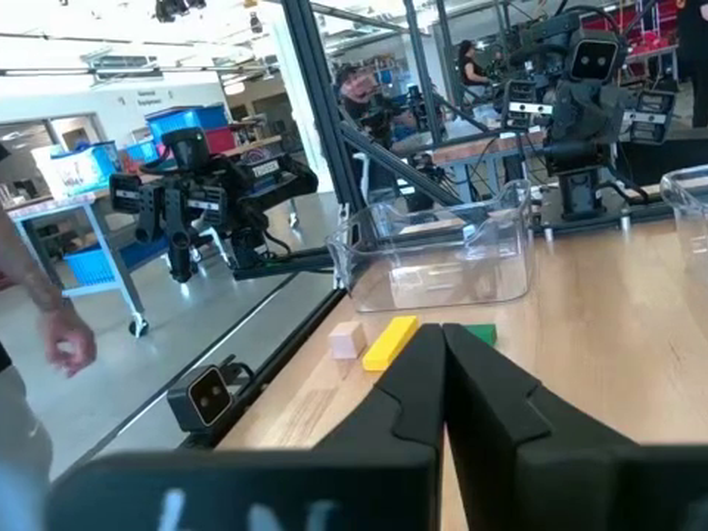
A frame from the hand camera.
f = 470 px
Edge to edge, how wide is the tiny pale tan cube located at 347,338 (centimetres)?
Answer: Just about 4.1 centimetres.
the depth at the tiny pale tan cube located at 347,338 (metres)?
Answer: Estimated at 0.501 metres.
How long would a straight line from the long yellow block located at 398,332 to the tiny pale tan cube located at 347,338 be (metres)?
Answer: Best guess: 0.055 metres.
